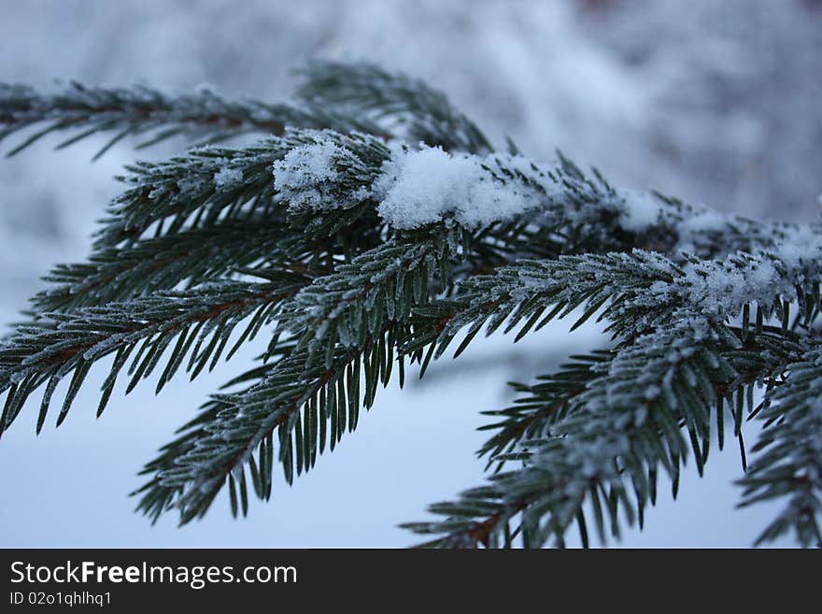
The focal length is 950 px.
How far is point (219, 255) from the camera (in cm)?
32.4
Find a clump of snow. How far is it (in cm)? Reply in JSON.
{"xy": [448, 190], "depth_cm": 29.1}
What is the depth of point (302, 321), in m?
0.250
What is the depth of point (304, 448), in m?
0.276
